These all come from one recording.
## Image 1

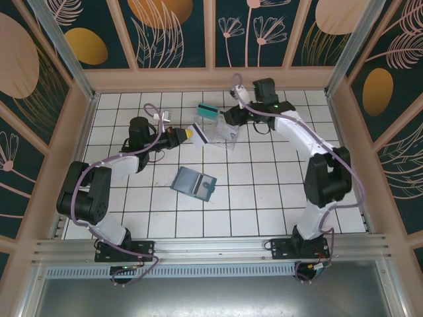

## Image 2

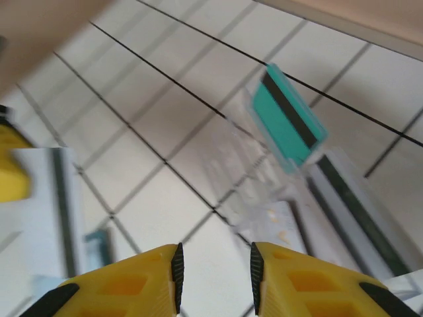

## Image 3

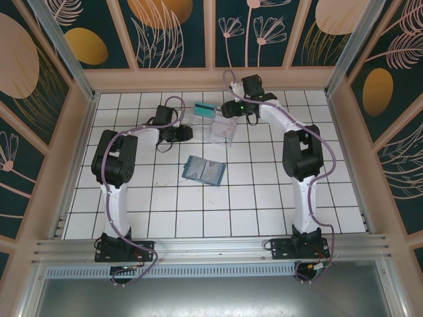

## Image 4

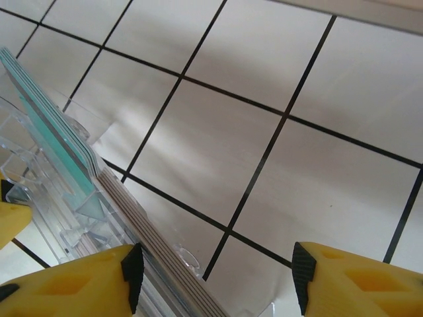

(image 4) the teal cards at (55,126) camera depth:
0.113 m.
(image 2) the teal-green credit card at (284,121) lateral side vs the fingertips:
Right.
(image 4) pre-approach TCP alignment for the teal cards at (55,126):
0.071 m left, then 0.035 m up.
